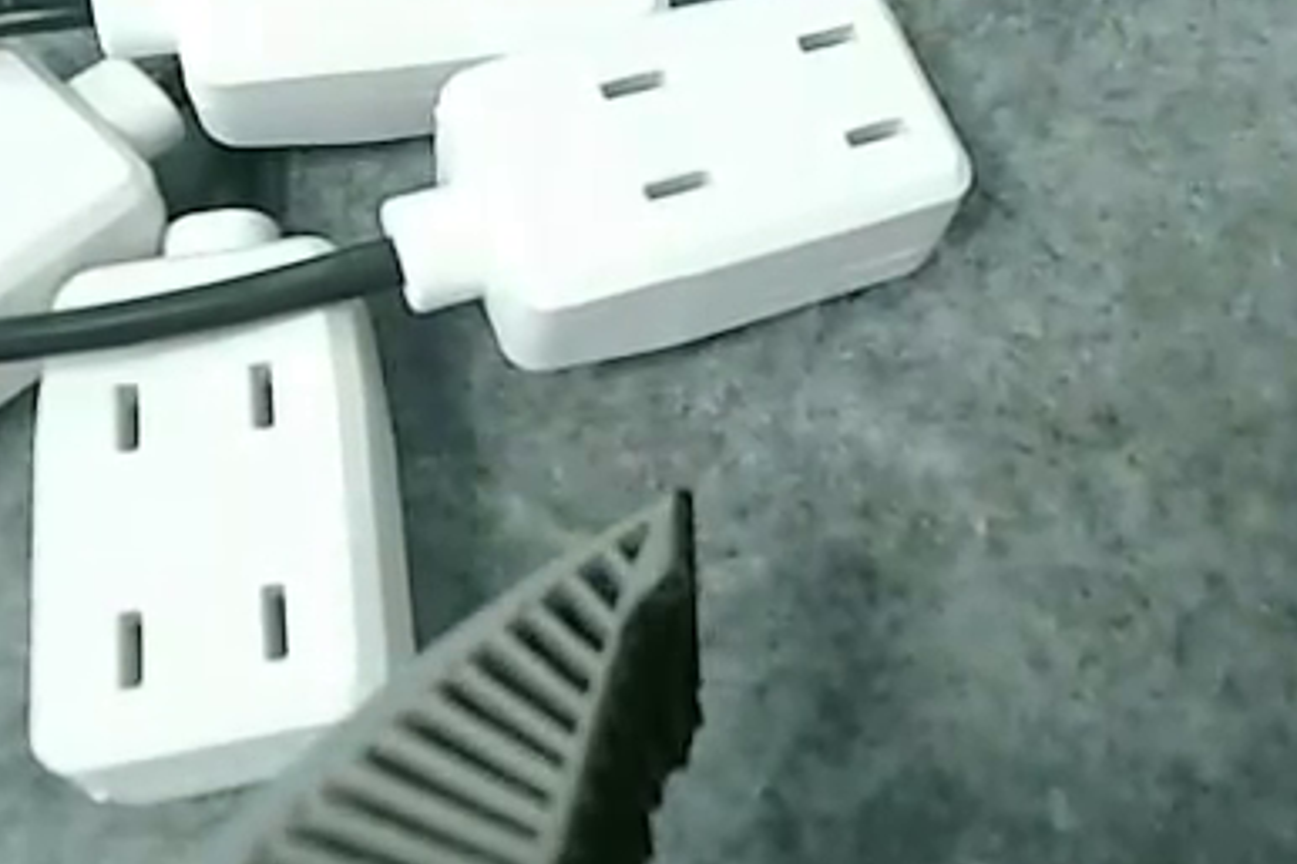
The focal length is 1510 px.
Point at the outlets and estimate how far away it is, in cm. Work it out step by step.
Location: (687, 159)
Edge pixels: (398, 257), (938, 103)
Size in pixels = √((938 - 398)² + (257 - 103)²) = 562 px
Physical size ≈ 5.7 cm
Distance from the camera = focal length × physical size / size in pixels = 1510 × 5.7 / 562 = 15.3 cm
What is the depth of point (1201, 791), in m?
0.15
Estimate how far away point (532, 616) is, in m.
0.10
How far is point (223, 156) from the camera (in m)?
0.17
